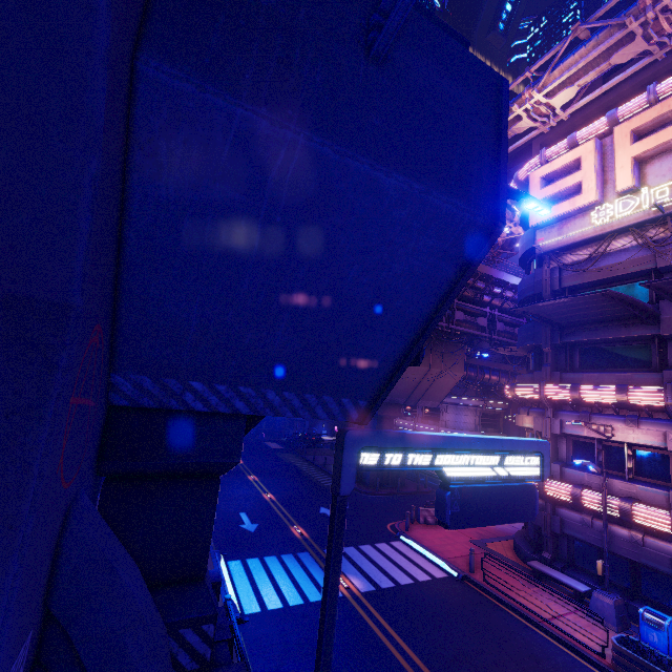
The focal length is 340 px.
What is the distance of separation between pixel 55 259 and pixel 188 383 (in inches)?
128

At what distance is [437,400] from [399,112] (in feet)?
105

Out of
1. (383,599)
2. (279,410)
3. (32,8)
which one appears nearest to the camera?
(32,8)

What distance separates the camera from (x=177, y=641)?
5.79 meters

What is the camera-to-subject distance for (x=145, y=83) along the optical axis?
322 centimetres

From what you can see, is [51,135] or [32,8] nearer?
[32,8]

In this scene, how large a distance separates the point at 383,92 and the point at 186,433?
627 cm

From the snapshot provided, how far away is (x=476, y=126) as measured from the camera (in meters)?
5.24

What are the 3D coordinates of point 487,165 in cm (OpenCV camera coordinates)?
(238, -268, 527)

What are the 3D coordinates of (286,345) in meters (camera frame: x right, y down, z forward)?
(-0.85, 0.17, 5.71)

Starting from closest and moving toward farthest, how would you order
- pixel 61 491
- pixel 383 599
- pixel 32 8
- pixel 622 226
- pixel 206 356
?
pixel 32 8
pixel 61 491
pixel 206 356
pixel 383 599
pixel 622 226

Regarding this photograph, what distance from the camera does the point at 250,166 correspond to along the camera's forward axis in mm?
3885

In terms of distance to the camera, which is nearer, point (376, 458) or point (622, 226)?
point (376, 458)

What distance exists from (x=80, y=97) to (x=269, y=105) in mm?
1832

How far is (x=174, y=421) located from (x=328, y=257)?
13.4ft

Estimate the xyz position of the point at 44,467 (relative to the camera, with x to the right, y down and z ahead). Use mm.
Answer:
(-2397, 1084, 2764)

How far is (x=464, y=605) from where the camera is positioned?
45.4ft

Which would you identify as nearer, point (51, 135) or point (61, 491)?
point (51, 135)

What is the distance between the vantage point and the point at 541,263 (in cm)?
2012

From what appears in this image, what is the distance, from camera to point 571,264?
17422 mm

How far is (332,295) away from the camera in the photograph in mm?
5297

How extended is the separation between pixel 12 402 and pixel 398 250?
4.64 metres

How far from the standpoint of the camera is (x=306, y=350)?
588 cm
